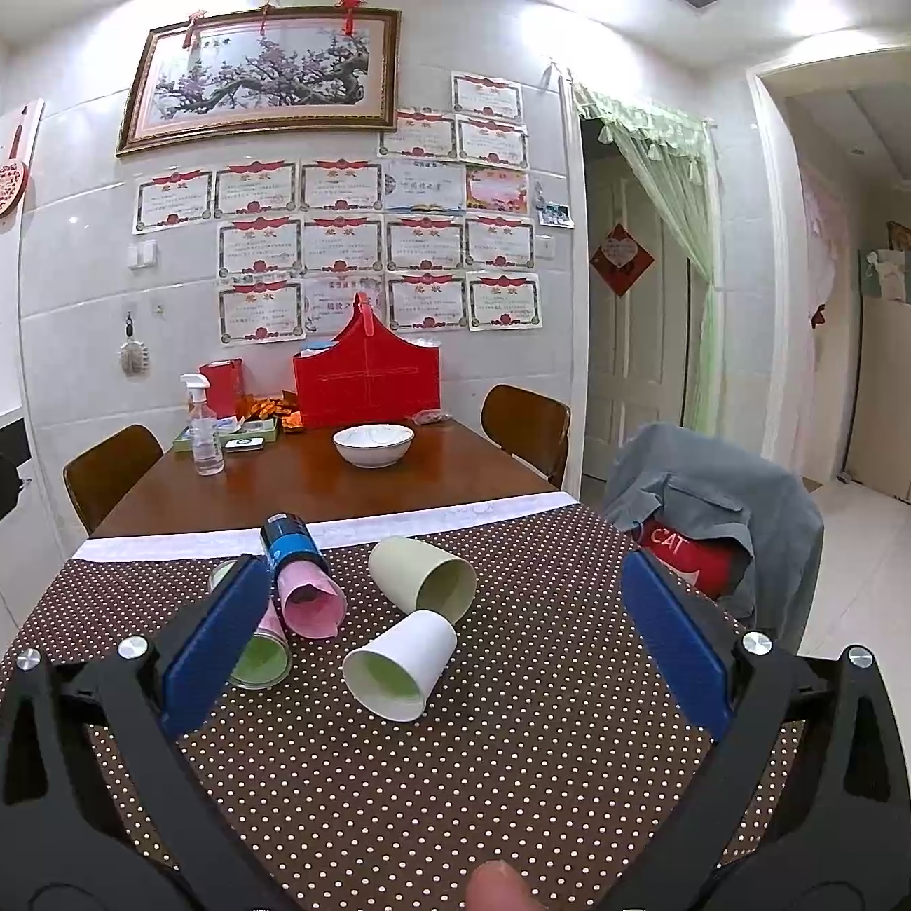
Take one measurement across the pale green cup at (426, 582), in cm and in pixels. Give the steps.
True size ≈ 11.8 cm
Edges: (369, 559), (472, 601)
Size in the image = √((472 - 369)² + (601 - 559)²) = 111 px
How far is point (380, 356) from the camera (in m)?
1.17
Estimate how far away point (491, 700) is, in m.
0.31
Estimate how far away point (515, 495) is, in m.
0.73
